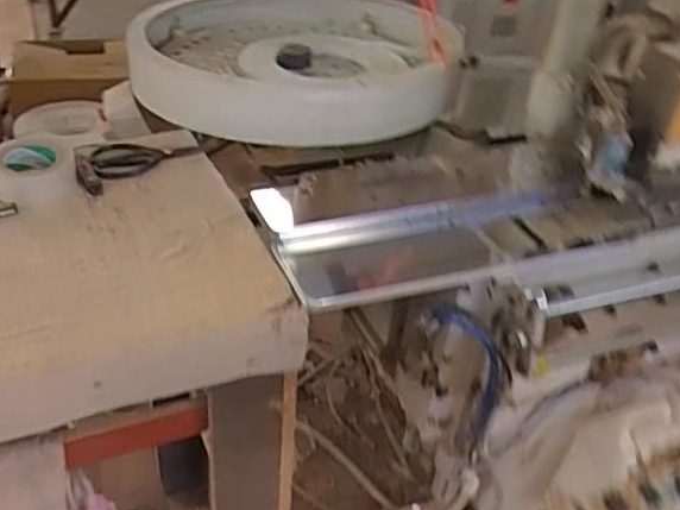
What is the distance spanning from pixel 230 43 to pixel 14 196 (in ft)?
2.238

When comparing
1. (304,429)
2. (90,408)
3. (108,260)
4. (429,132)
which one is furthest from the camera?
(304,429)

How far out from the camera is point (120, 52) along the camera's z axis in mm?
2766

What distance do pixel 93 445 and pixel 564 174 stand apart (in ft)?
2.777

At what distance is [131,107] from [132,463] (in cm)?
67.1

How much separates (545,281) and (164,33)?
101.8 cm

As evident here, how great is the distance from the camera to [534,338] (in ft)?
3.333

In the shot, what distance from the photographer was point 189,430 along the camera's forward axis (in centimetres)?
94.8

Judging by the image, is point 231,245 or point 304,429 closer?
point 231,245

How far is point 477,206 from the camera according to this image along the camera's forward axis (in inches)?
43.02

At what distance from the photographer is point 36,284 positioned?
2.806 feet

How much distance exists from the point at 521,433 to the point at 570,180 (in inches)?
17.58

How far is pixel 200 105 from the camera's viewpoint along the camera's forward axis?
1.213 metres

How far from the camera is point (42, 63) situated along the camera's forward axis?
268.0 cm

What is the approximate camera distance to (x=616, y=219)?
43.33 inches

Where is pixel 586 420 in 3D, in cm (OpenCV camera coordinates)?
(44.0, 29.6, 133.8)

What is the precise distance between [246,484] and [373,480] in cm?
83.9

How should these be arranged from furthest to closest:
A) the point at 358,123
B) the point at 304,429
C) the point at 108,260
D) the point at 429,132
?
the point at 304,429
the point at 429,132
the point at 358,123
the point at 108,260

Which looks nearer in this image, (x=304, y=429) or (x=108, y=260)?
(x=108, y=260)

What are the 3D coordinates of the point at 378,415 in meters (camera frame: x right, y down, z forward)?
(0.104, 0.437, 1.996)

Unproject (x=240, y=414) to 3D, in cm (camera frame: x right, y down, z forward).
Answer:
(-13.1, 21.0, 95.3)

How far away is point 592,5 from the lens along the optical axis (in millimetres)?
1193

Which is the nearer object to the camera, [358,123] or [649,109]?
[649,109]
